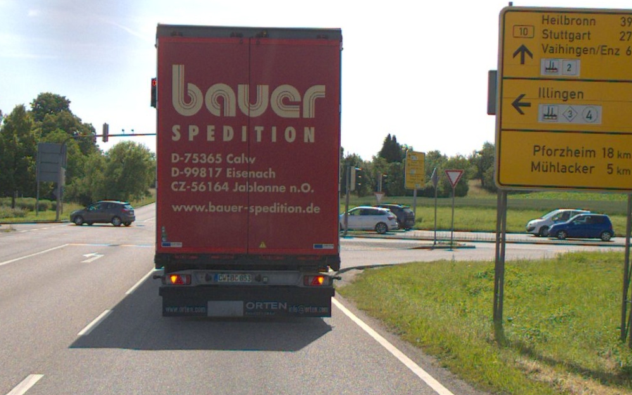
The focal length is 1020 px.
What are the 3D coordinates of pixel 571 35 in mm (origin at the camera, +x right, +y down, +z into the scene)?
(3657, -2210, 14916)

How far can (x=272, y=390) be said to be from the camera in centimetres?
881

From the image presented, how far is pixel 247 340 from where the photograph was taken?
12114 mm

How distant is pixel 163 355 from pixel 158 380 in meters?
1.71

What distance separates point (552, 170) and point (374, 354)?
5072mm

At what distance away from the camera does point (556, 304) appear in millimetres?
18841

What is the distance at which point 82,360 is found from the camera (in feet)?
33.6

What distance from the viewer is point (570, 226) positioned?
56.9 m

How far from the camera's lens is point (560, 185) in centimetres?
1499

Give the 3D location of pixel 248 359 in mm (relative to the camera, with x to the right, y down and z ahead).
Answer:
(-705, 1609, 10596)

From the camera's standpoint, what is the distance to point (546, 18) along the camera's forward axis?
15.0m

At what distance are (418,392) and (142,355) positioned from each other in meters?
3.31

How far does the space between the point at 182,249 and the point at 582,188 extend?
5.81 meters

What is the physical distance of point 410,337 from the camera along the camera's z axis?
41.9 feet

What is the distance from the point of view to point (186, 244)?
1382cm

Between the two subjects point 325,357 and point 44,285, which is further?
point 44,285

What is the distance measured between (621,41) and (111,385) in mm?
9406

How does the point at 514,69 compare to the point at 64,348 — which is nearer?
the point at 64,348

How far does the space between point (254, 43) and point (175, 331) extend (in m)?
3.86

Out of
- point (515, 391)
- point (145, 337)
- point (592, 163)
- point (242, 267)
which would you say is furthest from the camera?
point (242, 267)

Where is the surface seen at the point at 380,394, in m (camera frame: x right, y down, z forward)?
(0.55, 1.60, 8.70)

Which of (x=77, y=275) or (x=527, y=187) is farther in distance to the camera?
(x=77, y=275)

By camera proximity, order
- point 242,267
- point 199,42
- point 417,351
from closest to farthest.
point 417,351 → point 199,42 → point 242,267
